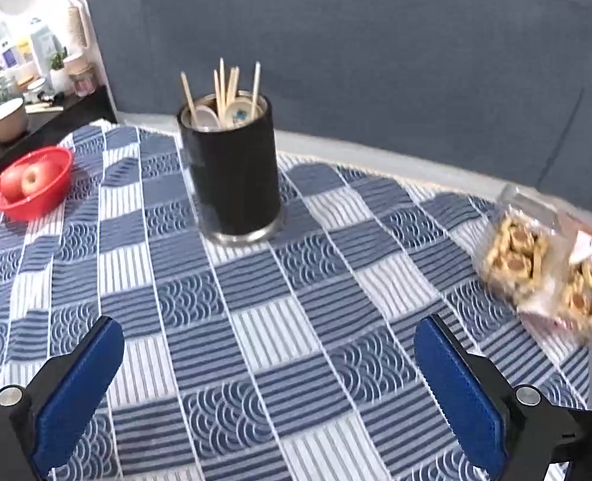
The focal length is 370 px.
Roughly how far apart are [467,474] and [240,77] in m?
0.65

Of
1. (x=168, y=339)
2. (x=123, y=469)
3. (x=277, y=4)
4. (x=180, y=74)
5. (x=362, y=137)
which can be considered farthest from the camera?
(x=180, y=74)

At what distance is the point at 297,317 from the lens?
38.3 cm

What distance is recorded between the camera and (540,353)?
0.33 m

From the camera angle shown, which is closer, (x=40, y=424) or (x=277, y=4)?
(x=40, y=424)

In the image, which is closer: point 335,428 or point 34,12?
point 335,428

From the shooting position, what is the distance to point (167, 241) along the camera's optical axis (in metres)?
0.46

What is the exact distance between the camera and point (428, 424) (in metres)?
0.29

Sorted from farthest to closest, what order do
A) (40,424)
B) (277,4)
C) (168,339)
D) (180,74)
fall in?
(180,74), (277,4), (168,339), (40,424)

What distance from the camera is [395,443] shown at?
0.28 metres

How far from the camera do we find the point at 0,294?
1.280 ft

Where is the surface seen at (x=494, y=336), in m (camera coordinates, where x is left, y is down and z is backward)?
(-0.217, 0.106, -0.348)

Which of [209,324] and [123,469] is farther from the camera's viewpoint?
[209,324]

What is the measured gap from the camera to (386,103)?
522mm

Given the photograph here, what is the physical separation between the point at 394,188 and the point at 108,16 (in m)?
0.67

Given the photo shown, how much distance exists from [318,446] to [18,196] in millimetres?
587

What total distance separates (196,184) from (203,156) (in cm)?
5.1

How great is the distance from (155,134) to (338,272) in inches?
19.07

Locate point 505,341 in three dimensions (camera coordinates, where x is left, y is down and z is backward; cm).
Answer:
(-23.0, 11.2, -34.2)

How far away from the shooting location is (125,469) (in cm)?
25.9

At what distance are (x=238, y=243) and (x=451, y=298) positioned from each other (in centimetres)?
26.3

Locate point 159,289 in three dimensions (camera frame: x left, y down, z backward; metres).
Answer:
(0.159, 0.059, -0.409)

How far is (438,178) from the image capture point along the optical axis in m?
0.55
